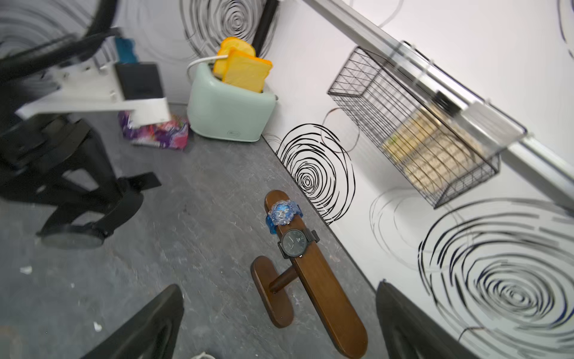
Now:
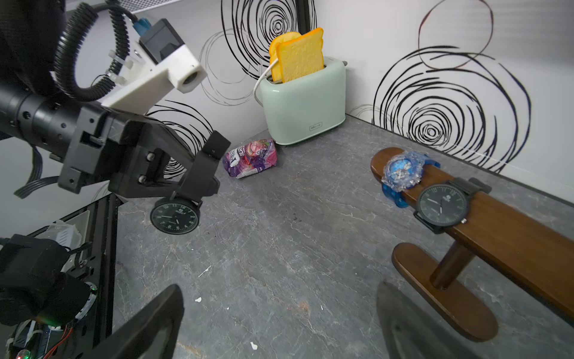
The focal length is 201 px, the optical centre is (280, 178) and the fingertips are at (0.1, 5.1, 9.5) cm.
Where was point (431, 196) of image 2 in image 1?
[291, 235]
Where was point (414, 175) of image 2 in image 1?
[287, 218]
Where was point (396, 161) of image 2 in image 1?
[281, 204]
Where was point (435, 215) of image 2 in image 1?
[288, 248]
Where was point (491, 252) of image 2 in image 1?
[305, 277]
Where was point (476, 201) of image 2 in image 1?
[310, 246]
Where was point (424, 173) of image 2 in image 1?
[293, 219]
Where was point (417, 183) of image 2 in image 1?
[287, 224]
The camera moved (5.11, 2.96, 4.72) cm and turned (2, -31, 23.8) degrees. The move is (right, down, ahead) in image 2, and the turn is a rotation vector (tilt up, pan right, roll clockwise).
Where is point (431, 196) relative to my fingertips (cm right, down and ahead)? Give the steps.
In image 1: (291, 235)
Lens distortion: small, but non-square pixels can throw off triangulation
Estimated depth ≈ 20.3 cm
Right of the camera = (x − centre x) × depth ÷ focal length = (431 − 280) × 20.3 ÷ 201 = 15.3 cm
Down from the camera = (y − centre y) × depth ÷ focal length = (196 − 178) × 20.3 ÷ 201 = 1.8 cm
Offset = (right, down, depth) − fingertips = (15.3, 1.8, 20.3) − (0.1, 5.1, 9.5) = (15.2, -3.3, 10.8) cm
Between the fingers? no
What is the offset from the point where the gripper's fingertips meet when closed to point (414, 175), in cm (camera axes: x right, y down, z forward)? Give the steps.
In image 1: (287, 218)
Lens distortion: small, but non-square pixels can throw off triangulation
Estimated depth ≈ 21.4 cm
Right of the camera = (x − centre x) × depth ÷ focal length = (414 − 280) × 21.4 ÷ 201 = 14.3 cm
Down from the camera = (y − centre y) × depth ÷ focal length = (175 − 178) × 21.4 ÷ 201 = -0.3 cm
Offset = (right, down, depth) − fingertips = (14.3, -0.3, 21.4) − (0.1, 5.1, 9.5) = (14.2, -5.4, 11.9) cm
Between the fingers? no
